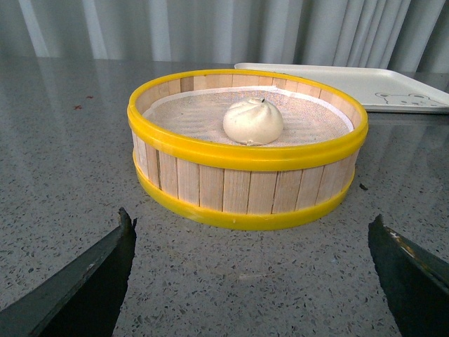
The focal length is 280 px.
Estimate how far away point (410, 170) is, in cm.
29.4
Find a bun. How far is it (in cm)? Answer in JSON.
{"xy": [253, 121], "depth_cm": 25.8}
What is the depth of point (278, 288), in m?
0.167
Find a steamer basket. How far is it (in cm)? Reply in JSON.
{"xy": [245, 189], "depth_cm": 18.9}
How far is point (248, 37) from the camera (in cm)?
69.3
